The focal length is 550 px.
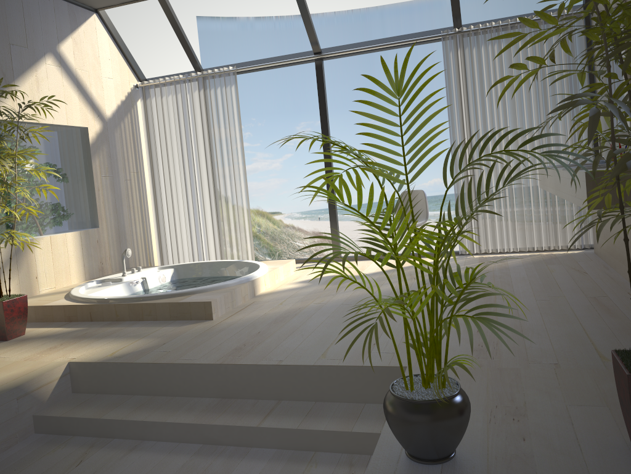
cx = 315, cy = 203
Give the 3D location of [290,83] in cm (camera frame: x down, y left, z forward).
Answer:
(-342, 71, 1552)

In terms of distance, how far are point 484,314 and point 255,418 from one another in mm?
1345

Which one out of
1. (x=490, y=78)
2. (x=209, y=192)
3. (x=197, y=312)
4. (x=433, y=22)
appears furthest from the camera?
(x=433, y=22)

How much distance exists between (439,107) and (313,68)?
12.2 ft

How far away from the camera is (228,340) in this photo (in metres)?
3.07

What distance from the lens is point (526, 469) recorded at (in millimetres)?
1517

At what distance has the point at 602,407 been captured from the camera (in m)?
1.84

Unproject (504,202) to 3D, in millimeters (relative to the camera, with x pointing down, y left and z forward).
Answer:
(-19, -1722, 4972)

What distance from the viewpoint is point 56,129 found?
4907mm

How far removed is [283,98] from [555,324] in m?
13.4

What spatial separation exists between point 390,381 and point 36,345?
2258 millimetres

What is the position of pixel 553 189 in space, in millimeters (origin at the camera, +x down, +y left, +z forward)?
(-104, -1646, 3781)

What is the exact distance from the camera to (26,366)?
2949mm

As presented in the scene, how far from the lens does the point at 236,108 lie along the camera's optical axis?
5713 millimetres

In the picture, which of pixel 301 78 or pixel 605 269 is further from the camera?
pixel 301 78

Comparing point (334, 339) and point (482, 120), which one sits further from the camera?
point (482, 120)

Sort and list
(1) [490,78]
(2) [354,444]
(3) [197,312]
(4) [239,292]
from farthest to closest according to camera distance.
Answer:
1. (1) [490,78]
2. (4) [239,292]
3. (3) [197,312]
4. (2) [354,444]

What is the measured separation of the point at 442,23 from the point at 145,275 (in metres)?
12.5

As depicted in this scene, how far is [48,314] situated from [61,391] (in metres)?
1.28

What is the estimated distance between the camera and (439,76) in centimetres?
1508

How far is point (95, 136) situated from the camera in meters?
5.33

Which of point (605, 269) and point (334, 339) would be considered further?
point (605, 269)

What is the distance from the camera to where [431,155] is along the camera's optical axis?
15296mm
